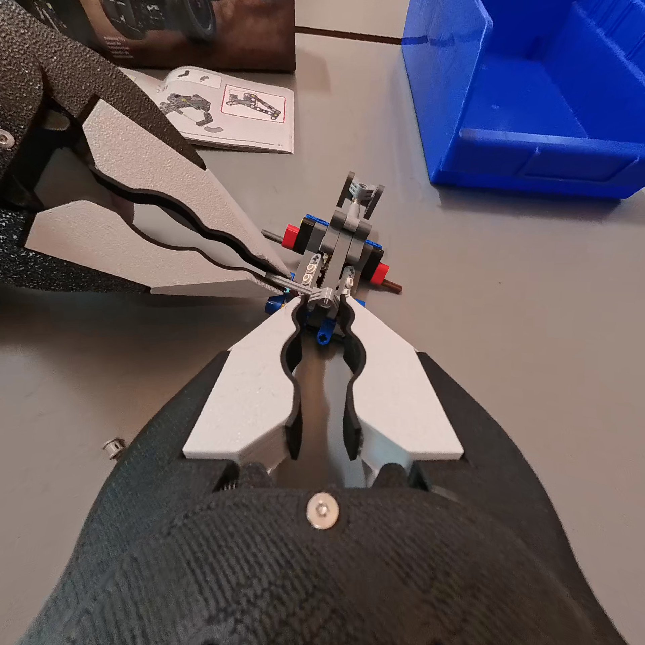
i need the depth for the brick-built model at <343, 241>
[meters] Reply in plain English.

The estimated depth of the brick-built model at <343, 241> from the camera is 0.161 m.

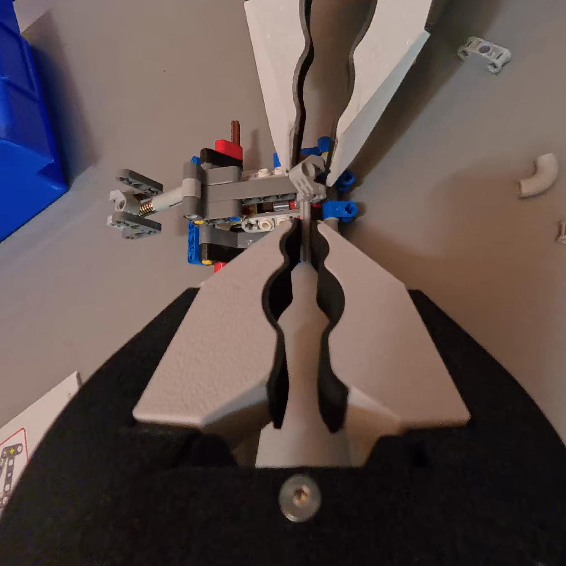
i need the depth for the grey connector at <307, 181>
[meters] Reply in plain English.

The estimated depth of the grey connector at <307, 181> from the camera is 0.137 m.

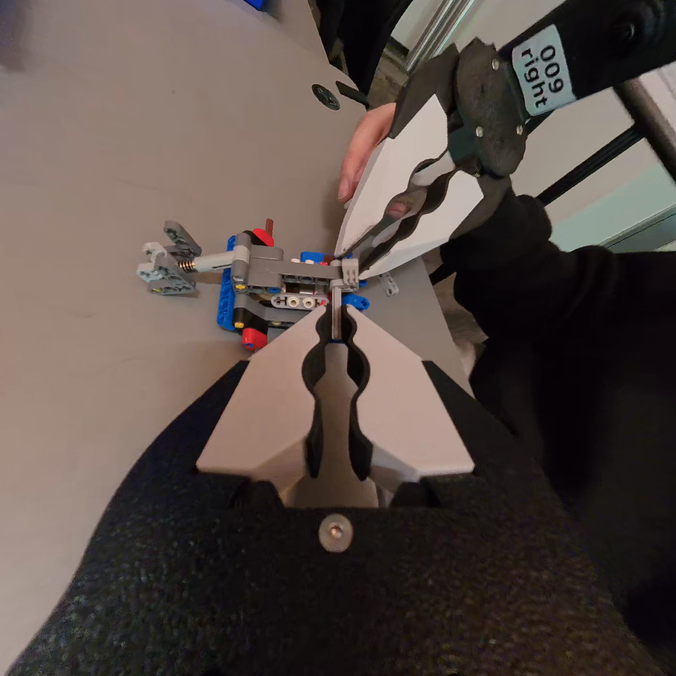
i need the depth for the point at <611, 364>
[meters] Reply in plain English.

The estimated depth of the point at <611, 364> from the camera is 0.249 m.

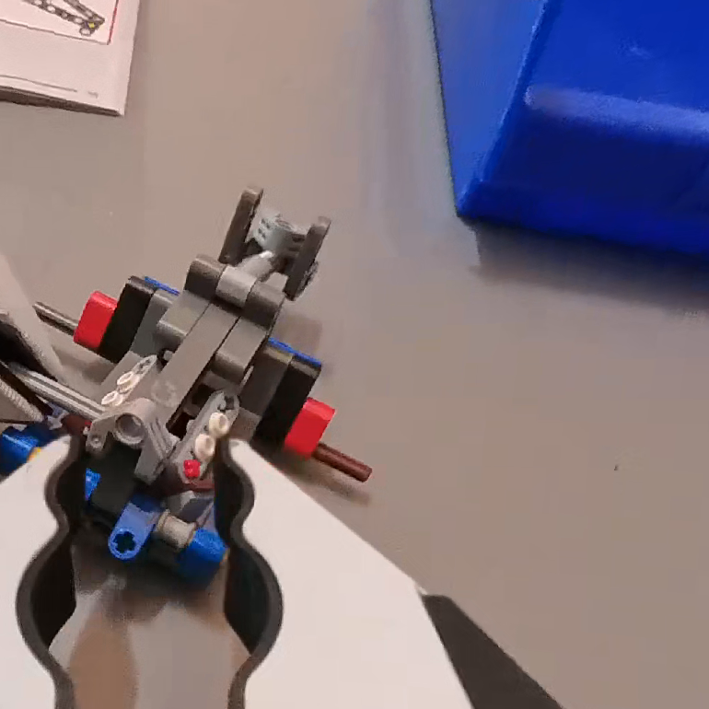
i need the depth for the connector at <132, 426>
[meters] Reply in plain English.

The estimated depth of the connector at <132, 426> from the camera is 0.150 m.

